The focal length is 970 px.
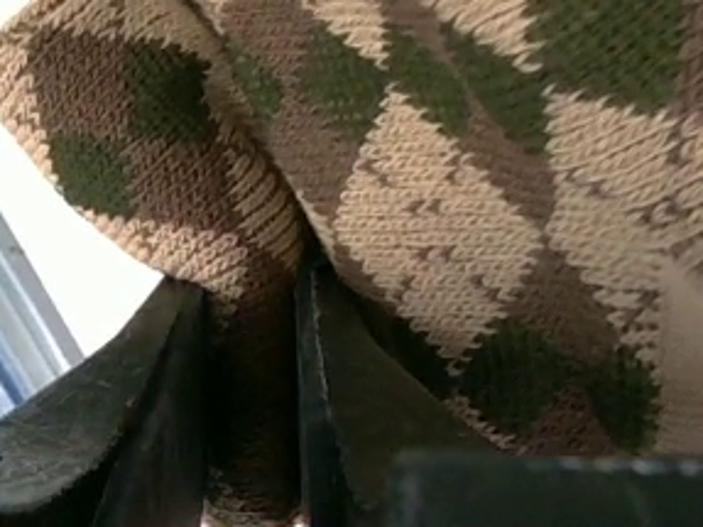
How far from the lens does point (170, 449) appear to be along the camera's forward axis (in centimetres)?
9.5

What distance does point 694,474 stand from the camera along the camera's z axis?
3.5 cm

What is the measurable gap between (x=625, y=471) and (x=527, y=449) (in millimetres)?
85

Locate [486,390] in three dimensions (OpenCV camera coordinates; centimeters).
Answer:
(1.6, 1.5, 11.8)

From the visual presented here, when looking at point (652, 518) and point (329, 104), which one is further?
point (329, 104)

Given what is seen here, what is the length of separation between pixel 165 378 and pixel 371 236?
0.111 ft

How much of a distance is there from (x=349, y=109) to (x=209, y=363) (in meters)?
0.038

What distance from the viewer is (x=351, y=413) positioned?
87mm

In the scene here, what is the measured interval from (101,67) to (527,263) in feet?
0.192

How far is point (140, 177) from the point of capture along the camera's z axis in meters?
0.122

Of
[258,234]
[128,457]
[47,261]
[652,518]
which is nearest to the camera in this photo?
[652,518]

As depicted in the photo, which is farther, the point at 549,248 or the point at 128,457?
the point at 549,248

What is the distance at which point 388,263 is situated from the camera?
0.118 meters

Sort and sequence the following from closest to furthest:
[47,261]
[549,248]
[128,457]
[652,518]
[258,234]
[652,518] → [128,457] → [549,248] → [258,234] → [47,261]

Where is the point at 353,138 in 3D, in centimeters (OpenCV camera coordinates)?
(0.0, -1.5, 11.4)

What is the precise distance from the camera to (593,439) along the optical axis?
0.112m

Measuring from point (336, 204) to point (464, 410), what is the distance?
0.029 metres

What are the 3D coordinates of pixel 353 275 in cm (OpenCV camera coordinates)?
(0.0, 0.1, 12.3)

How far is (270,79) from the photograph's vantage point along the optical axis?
0.388 feet

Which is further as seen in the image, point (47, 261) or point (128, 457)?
point (47, 261)

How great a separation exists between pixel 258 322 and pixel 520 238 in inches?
1.55

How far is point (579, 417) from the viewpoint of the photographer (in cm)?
11.2

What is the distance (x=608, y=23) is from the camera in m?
0.075
